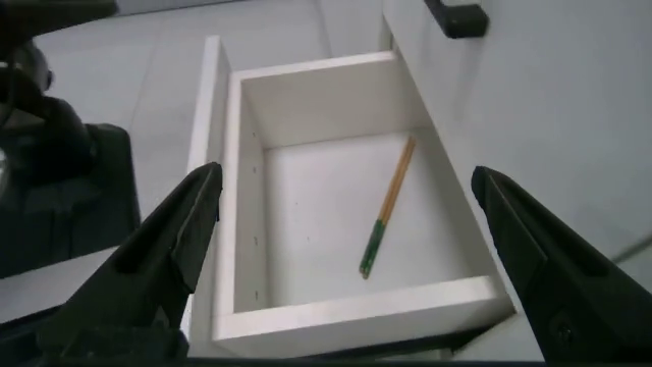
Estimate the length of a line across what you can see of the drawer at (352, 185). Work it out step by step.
Actual span ≈ 34.6 cm
Opposite edges: (348, 348), (356, 56)
Span in pixels = √((356 − 348)² + (348 − 56)²) = 292 px
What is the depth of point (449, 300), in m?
0.252
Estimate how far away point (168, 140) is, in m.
1.076
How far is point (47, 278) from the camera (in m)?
0.348
